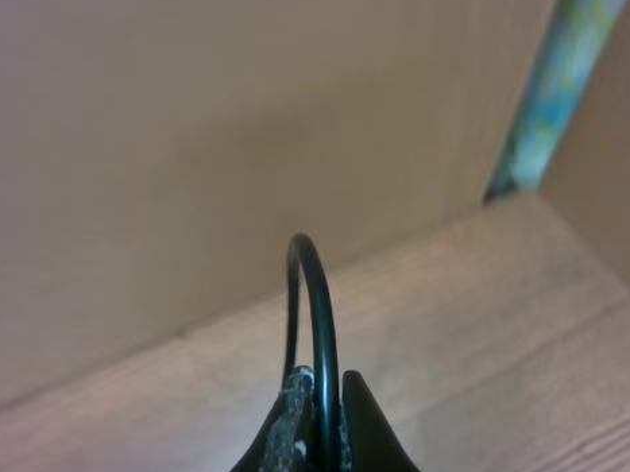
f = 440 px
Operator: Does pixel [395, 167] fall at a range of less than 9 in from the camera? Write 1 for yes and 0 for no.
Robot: 0
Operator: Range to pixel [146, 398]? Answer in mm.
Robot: 430
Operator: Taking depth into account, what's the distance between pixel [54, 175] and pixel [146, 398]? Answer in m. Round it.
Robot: 0.25
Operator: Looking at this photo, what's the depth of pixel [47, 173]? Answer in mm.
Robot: 272
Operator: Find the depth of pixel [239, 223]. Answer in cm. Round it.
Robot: 37
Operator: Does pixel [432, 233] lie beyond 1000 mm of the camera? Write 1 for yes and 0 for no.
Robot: 0
